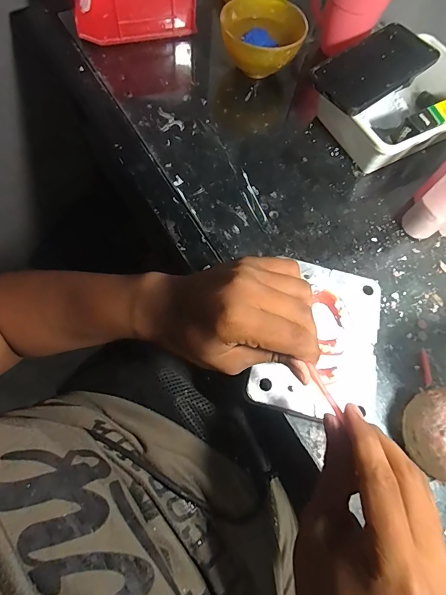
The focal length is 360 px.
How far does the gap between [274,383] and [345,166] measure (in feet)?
0.97

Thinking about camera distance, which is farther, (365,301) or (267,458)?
(267,458)

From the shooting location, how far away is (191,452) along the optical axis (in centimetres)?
34.2

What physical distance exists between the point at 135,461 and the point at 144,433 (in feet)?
0.10

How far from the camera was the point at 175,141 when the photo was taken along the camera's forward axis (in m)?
0.43

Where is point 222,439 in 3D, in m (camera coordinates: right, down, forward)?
(-0.001, 0.138, 0.365)

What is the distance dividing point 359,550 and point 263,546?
0.16 meters

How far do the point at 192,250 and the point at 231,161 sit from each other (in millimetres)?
129

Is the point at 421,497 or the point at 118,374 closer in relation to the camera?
the point at 421,497

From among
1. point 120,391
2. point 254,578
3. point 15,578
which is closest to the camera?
point 15,578

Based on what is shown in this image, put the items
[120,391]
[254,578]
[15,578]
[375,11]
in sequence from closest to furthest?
[15,578], [254,578], [120,391], [375,11]

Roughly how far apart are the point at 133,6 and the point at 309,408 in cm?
52.8

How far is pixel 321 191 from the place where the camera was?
0.43 m

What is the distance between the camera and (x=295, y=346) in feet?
0.79

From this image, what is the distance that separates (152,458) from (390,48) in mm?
529

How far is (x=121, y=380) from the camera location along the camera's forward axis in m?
0.38

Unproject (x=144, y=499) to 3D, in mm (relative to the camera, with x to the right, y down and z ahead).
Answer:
(-63, 162, 301)

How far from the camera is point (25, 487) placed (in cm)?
24.1

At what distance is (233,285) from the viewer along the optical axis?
0.786 feet

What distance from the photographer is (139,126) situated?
0.44 m

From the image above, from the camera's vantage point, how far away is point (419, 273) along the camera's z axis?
1.324ft

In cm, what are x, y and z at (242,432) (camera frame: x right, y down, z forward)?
(2.0, 14.1, 39.2)

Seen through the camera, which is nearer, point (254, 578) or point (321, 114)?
point (254, 578)
